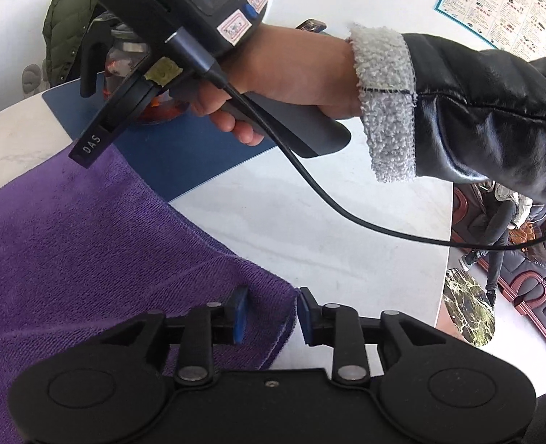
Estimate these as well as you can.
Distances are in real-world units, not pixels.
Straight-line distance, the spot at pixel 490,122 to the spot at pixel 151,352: 6.7 in.
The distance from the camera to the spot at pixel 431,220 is 12.8 in.
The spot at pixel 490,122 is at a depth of 3.7 in.
